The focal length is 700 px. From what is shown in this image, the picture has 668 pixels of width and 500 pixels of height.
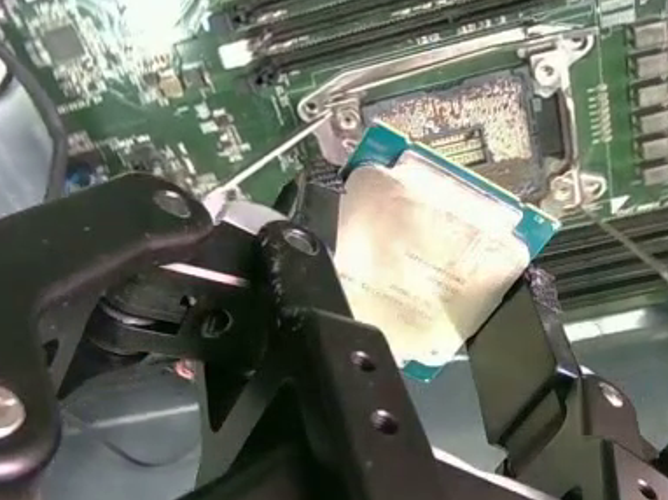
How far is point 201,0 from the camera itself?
0.234 m

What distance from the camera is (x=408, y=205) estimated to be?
0.453ft

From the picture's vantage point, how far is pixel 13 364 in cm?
6.7

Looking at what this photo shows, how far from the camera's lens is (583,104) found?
0.795 feet

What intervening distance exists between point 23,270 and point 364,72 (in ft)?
0.588

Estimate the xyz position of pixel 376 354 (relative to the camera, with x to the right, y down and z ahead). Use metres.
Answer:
(0.006, 0.013, 0.089)

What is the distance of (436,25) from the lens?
0.755 feet

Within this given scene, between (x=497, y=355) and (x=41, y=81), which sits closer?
(x=497, y=355)

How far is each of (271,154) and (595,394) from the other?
0.168 meters

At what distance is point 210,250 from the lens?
4.28 inches

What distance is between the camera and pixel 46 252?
83mm

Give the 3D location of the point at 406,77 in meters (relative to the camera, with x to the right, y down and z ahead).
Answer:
(0.025, -0.058, 0.239)

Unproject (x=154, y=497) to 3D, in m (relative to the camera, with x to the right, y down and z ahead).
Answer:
(-0.074, 0.102, 0.283)

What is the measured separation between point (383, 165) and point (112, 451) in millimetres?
237

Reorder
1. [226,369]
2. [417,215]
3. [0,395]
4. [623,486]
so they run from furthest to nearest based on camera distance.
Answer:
[417,215] → [226,369] → [623,486] → [0,395]

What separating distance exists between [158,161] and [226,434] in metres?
0.185

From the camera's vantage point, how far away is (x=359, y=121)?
24.5cm

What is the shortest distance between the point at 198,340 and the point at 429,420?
0.187 meters

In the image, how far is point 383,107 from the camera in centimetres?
24.4

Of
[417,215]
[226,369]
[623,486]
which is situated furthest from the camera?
[417,215]

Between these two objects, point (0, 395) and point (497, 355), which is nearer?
point (0, 395)

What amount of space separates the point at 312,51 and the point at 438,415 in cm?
14.6
